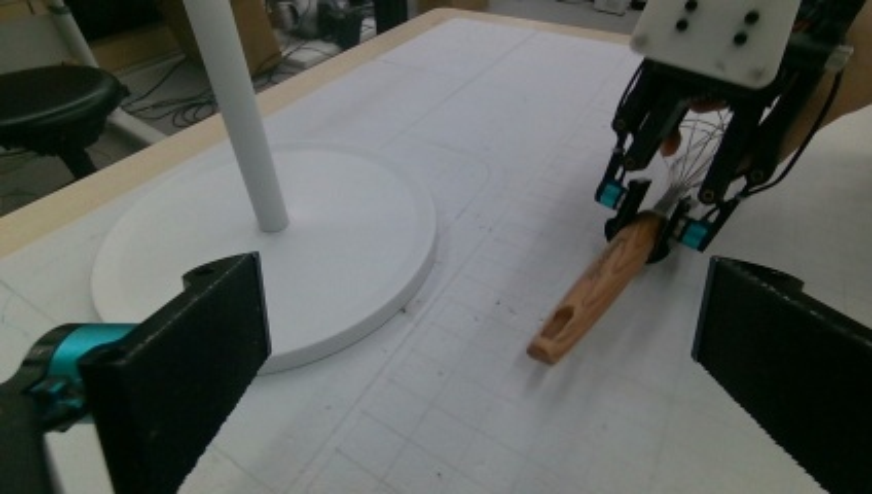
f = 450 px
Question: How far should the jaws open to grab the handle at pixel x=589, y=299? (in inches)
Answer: 0.7 in or so.

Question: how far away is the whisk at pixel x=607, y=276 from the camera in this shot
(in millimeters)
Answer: Depth: 229 mm.

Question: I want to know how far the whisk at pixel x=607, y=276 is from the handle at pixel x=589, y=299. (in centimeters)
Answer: Around 2.0 cm, point to point.

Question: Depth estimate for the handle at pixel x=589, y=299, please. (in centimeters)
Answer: It's roughly 21.8 cm from the lens.

